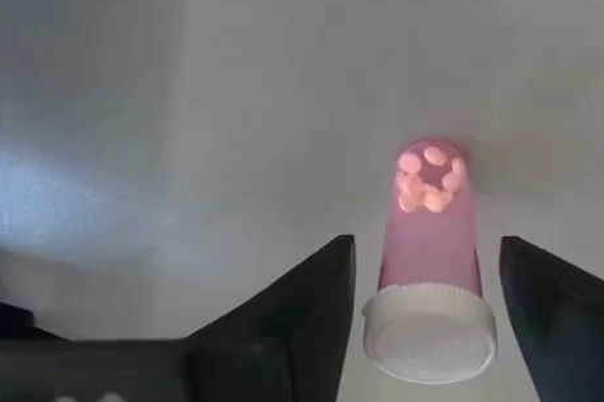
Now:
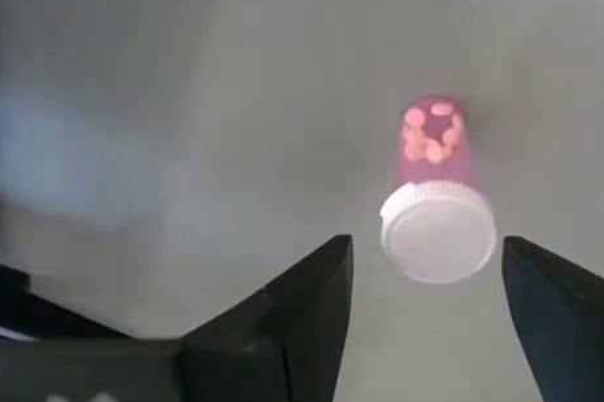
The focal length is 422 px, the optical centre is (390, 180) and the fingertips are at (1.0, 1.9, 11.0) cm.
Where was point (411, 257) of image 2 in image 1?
[398, 362]
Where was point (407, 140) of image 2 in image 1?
[401, 189]
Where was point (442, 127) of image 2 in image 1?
[441, 173]
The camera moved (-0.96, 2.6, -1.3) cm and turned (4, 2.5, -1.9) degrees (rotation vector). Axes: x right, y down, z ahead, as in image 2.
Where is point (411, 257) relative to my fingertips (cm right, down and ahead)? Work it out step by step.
Same point in image 1: (398, 362)
Lens distortion: small
Corrected for the turn = (398, 362) rotated by (-4, -2.5, 1.9) degrees = (373, 398)
Shift in y = 398 - 257 = 141 px
Pixels from centre = 398 - 180 = 218 px
Depth = (focal length * move down - pixels from centre * move ahead) / shift = (422 * 2.6 - 218 * (-1.3)) / 141 = (1097.2 - (-283.4)) / 141 = 1380.6 / 141 = 9.8 cm
Right of the camera = (x - centre x) * depth / focal length = (411 - 390) * 9.8 / 422 = 0.5 cm
Down from the camera = (y - centre y) * depth / focal length = (257 - 180) * 9.8 / 422 = 1.8 cm
From the fingertips = (right, down, depth) - fingertips = (0.5, 1.8, 9.8) - (1.0, 1.9, 11.0) = (-0.5, -0.1, -1.2) cm
Between the fingers? yes
